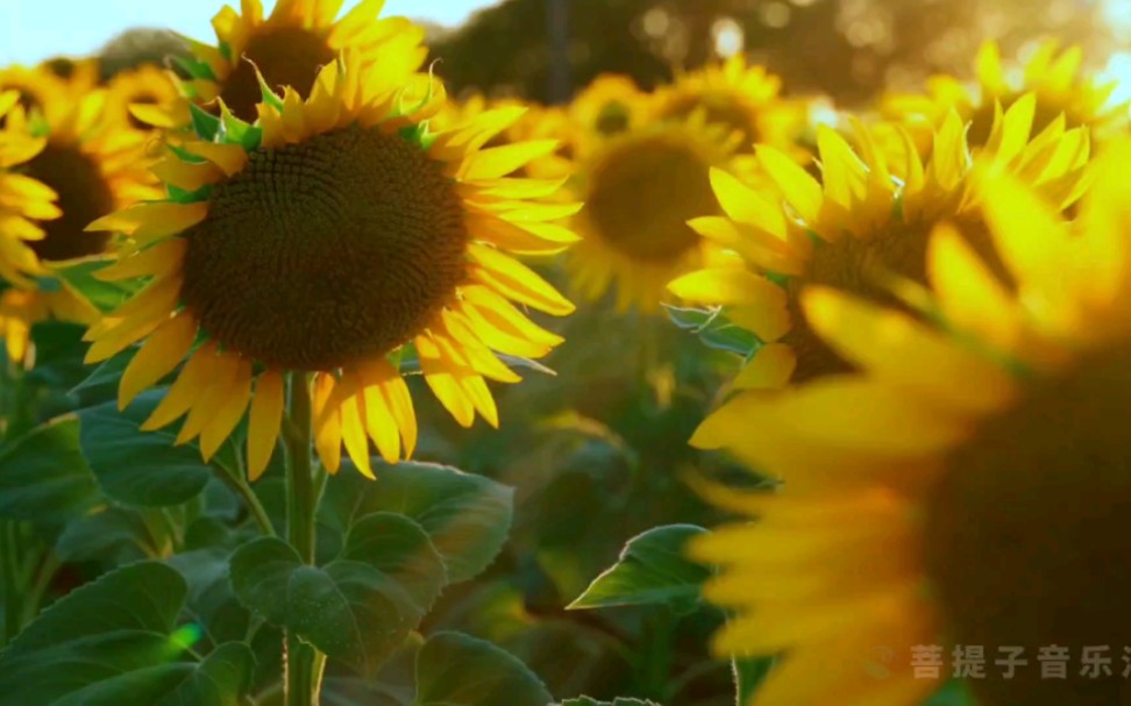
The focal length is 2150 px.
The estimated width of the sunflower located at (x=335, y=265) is 251 millimetres.
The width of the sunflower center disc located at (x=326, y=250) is 146 millimetres.
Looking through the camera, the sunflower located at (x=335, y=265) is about 1071 millimetres away.
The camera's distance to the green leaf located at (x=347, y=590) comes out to 1035 millimetres.
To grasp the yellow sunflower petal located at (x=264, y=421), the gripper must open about 18 millimetres.
